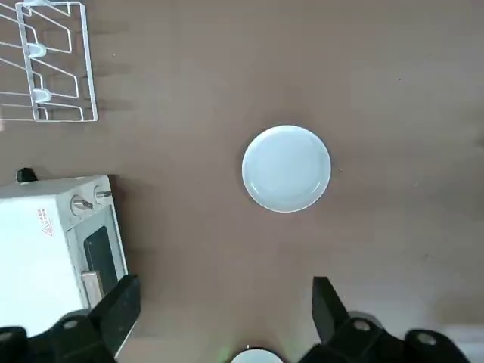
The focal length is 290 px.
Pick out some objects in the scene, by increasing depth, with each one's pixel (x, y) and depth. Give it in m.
1. white toaster oven: [61, 249], 0.476 m
2. white dish rack: [45, 64], 0.600 m
3. white round object: [286, 169], 0.624 m

